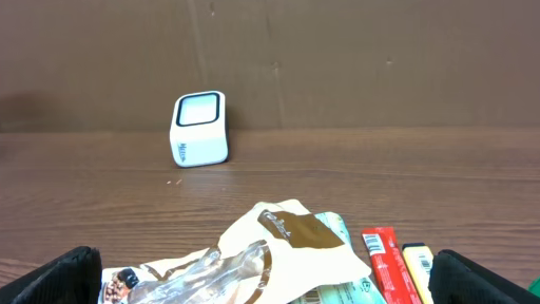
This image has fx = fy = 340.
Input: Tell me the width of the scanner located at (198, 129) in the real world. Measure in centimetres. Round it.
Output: ~9 cm
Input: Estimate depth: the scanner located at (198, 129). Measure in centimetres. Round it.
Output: ~55 cm
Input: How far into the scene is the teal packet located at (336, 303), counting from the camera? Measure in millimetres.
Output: ~266 mm
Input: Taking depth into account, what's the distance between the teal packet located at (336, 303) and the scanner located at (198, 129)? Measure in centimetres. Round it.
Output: ~36 cm
